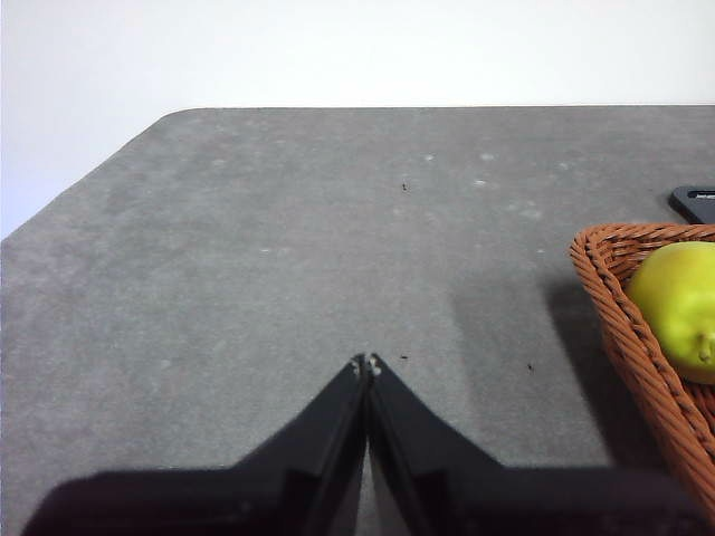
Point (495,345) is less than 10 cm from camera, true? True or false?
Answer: false
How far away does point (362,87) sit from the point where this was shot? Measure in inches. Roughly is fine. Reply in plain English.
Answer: The camera is separated from point (362,87) by 28 in.
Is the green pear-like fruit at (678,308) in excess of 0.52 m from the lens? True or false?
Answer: false
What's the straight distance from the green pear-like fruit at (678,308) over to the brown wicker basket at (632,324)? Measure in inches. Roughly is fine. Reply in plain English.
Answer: The brown wicker basket at (632,324) lies at a distance from the green pear-like fruit at (678,308) of about 1 in.
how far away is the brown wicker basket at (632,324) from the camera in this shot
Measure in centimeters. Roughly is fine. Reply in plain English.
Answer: From where the picture was taken, the brown wicker basket at (632,324) is about 23 cm away.
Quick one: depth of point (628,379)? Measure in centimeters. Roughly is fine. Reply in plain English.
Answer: From the lens, point (628,379) is about 25 cm away.
